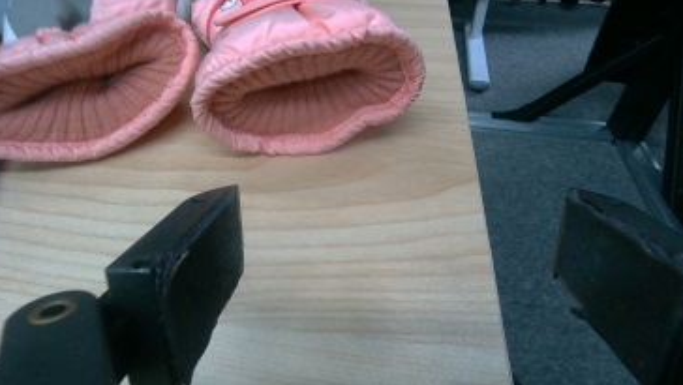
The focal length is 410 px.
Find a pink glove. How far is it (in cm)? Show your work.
Pixel: (310, 74)
Edges: (203, 60), (423, 60)
Span in the image = 423 - 203 = 220 px
Real span ≈ 9.0 cm
Depth = focal length · real span / span in the image = 410 · 9.0 / 220 = 16.8 cm
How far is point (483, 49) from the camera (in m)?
1.538
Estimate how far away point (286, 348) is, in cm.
12.5
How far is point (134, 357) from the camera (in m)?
0.065
